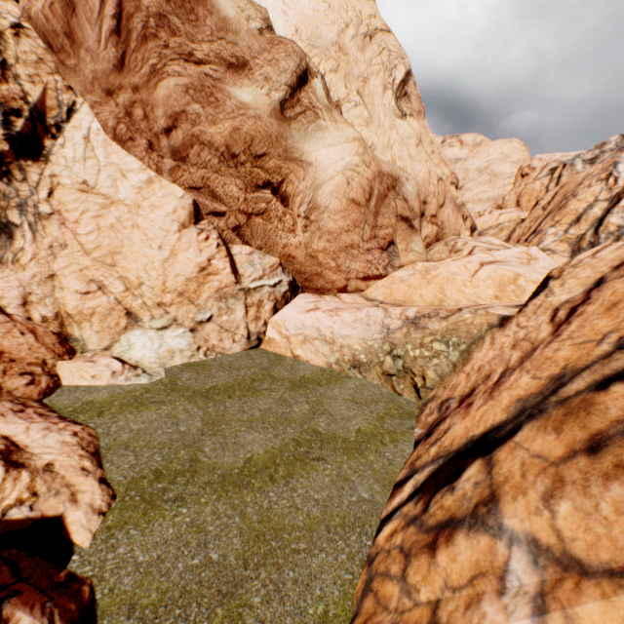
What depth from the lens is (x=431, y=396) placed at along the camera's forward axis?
9195 millimetres

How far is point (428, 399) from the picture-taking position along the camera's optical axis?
9.23m

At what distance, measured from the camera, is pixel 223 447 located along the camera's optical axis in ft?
22.6

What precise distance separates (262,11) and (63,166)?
10.3m

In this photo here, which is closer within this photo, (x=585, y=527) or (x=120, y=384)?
(x=585, y=527)

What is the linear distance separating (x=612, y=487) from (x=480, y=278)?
425 inches

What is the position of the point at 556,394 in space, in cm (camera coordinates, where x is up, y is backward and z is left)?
(-123, -467, -365)

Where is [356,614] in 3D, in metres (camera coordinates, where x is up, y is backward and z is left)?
(-4.18, -4.30, -0.61)

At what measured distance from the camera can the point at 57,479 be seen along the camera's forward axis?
527 cm

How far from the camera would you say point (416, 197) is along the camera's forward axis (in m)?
16.5

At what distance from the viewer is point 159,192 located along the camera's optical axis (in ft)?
40.8

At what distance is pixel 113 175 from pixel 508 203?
45.7 m

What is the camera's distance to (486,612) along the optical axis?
9.98ft

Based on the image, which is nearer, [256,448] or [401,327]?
[256,448]

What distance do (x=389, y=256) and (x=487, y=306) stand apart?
260 inches

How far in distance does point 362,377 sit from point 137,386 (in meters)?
7.06

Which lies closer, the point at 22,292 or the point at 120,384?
the point at 120,384

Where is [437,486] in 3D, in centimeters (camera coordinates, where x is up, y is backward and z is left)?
(-293, -525, -211)

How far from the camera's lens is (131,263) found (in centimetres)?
1099

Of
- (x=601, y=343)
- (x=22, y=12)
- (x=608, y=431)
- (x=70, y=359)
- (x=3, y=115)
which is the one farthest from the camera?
(x=22, y=12)

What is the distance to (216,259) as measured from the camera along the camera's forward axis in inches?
481

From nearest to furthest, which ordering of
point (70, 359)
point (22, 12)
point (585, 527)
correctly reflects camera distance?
point (585, 527) → point (70, 359) → point (22, 12)

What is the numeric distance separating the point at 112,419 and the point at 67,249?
679cm
